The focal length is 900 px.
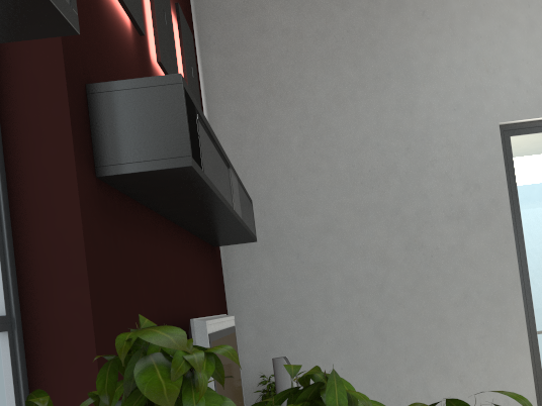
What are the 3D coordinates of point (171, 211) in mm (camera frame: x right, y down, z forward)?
(-440, 40, 4031)

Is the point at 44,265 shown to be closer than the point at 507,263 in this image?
Yes

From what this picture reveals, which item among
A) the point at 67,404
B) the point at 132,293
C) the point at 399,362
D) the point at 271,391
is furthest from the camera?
the point at 399,362

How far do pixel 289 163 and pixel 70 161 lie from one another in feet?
14.2

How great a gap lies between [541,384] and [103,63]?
15.7 ft

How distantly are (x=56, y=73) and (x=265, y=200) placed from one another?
427 centimetres

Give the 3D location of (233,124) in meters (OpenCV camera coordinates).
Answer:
(-0.29, -0.60, 6.96)

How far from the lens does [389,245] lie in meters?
6.81

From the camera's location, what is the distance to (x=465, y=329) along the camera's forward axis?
672 cm

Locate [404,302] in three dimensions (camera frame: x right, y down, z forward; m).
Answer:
(1.02, 0.76, 6.76)

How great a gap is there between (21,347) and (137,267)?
85 centimetres

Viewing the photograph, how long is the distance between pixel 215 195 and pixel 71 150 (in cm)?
108

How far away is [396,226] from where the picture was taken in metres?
6.82

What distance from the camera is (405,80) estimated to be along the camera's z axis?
695cm

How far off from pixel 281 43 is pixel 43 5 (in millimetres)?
5762

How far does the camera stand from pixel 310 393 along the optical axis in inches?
39.6

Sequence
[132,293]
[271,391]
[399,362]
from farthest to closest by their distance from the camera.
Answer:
[399,362] → [271,391] → [132,293]

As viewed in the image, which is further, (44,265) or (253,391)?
(253,391)

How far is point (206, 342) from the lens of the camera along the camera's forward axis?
3.65 meters

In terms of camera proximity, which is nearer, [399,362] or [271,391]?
[271,391]

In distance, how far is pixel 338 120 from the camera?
6.94 m

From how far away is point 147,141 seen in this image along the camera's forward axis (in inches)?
114

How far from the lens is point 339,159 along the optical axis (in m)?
6.90
